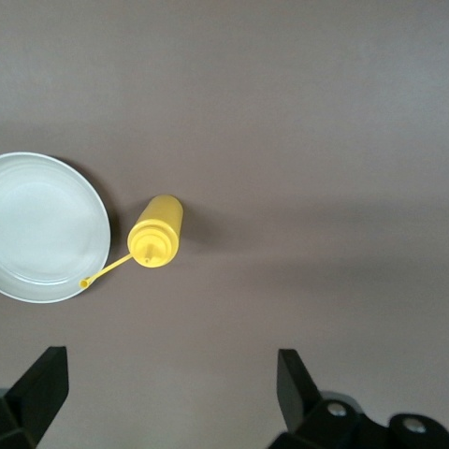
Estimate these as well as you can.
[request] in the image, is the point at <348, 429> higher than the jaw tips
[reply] no
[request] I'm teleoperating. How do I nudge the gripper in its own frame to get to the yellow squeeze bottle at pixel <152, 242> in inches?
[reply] 1.2 inches left, then 1.0 inches up, then 6.8 inches forward
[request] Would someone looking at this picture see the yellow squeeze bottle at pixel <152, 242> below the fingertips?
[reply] no
